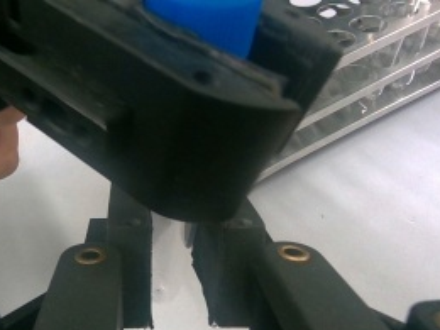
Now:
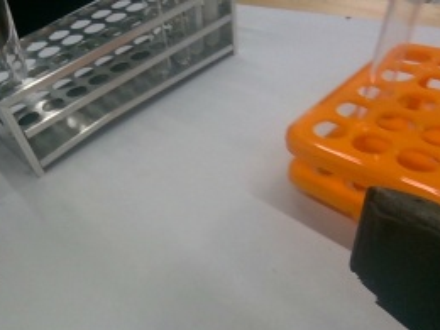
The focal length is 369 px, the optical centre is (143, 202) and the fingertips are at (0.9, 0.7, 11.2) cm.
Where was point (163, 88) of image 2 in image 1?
[367, 125]
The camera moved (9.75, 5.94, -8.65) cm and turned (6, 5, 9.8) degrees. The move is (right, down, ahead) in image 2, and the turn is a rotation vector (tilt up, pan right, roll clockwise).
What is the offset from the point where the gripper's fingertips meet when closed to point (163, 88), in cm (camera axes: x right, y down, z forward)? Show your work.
In image 1: (367, 125)
Lens distortion: small
Corrected for the turn = (367, 125) rotated by (-6, -5, -9.8) degrees = (309, 135)
Disparity in x = 309 - 163 = 146 px
Pixels from centre = 309 - 143 = 166 px
Depth = (focal length * move right - pixels from centre * move ahead) / disparity = (369 * 9.75 - 166 * (-8.65)) / 146 = (3597.75 - (-1435.9)) / 146 = 5033.65 / 146 = 34.5 cm
Right of the camera = (x - centre x) * depth / focal length = (163 - 143) * 34.5 / 369 = 1.9 cm
Down from the camera = (y - centre y) * depth / focal length = (88 - 202) * 34.5 / 369 = -10.7 cm
Offset = (right, down, depth) - fingertips = (1.9, -10.7, 34.5) - (0.9, 0.7, 11.2) = (1.0, -11.4, 23.3) cm
Between the fingers? no
